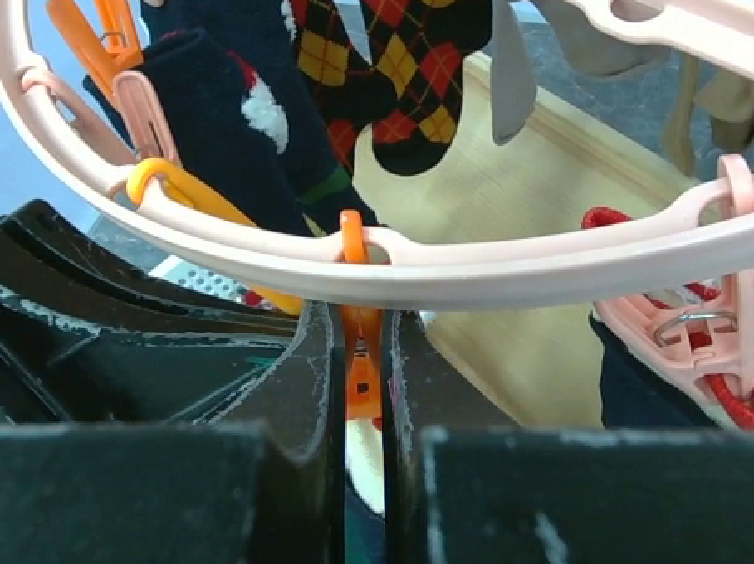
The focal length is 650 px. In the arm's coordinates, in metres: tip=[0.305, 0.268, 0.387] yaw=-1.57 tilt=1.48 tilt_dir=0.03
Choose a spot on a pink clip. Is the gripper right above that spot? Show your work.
Pink clip: at (133, 90)
Spot straight below the gripper: (370, 306)
Offset right in the picture ≈ -0.060 m
Offset up in the picture ≈ 0.065 m
Picture right, in the arm's axes = (cos(yaw), sin(yaw)) = (cos(-1.57), sin(-1.57)) = (0.001, -1.000)
Picture up, in the arm's axes = (-sin(yaw), cos(yaw)) = (1.000, 0.001)
Move = offset right * picture right + offset up * picture up = -0.060 * (0.001, -1.000) + 0.065 * (1.000, 0.001) = (0.065, 0.060) m
Target = tip + move = (0.305, 0.268) + (0.065, 0.060) = (0.370, 0.328) m
Length of the move = sqrt(0.065^2 + 0.060^2) = 0.088 m
Lined up (within 0.02 m)? 0.088 >= 0.02, so no
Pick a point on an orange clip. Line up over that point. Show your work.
Orange clip: at (191, 193)
Spot straight below the gripper: (370, 306)
Offset right in the picture ≈ -0.035 m
Offset up in the picture ≈ 0.024 m
Picture right, in the arm's axes = (cos(yaw), sin(yaw)) = (cos(-1.57), sin(-1.57)) = (0.001, -1.000)
Picture up, in the arm's axes = (-sin(yaw), cos(yaw)) = (1.000, 0.001)
Move = offset right * picture right + offset up * picture up = -0.035 * (0.001, -1.000) + 0.024 * (1.000, 0.001) = (0.024, 0.035) m
Target = tip + move = (0.305, 0.268) + (0.024, 0.035) = (0.329, 0.303) m
Length of the move = sqrt(0.024^2 + 0.035^2) = 0.042 m
Lined up already (within 0.02 m)? 0.042 >= 0.02, so no
